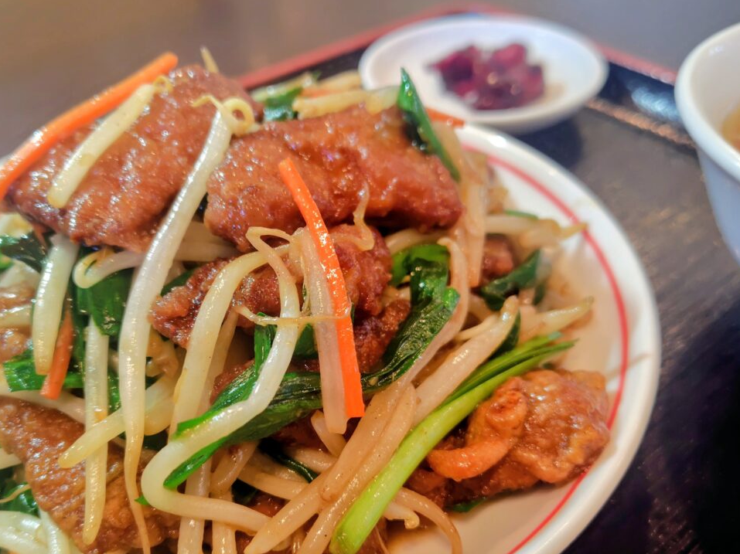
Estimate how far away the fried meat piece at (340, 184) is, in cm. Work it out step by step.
Edges: (203, 215), (458, 189)
Actual size ≈ 6.6 cm
Size in pixels = √((458 − 203)² + (215 − 189)²) = 256 px
Focal length ≈ 660 px
Depth = focal length × actual size ÷ size in pixels = 660 × 6.6 ÷ 256 = 17.0 cm
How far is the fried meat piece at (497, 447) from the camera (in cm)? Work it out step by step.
Edges: (406, 485), (610, 433)
Actual size ≈ 4.7 cm
Size in pixels = √((610 − 406)² + (485 − 433)²) = 211 px
Depth = focal length × actual size ÷ size in pixels = 660 × 4.7 ÷ 211 = 14.7 cm
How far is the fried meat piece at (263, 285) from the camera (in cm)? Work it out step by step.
Edges: (154, 305), (391, 263)
Actual size ≈ 5.6 cm
Size in pixels = √((391 − 154)² + (305 − 263)²) = 241 px
Depth = focal length × actual size ÷ size in pixels = 660 × 5.6 ÷ 241 = 15.3 cm
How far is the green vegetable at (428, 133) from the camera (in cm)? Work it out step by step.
Edges: (401, 69), (457, 181)
Actual size ≈ 3.3 cm
Size in pixels = √((457 − 401)² + (181 − 69)²) = 125 px
Depth = focal length × actual size ÷ size in pixels = 660 × 3.3 ÷ 125 = 17.4 cm
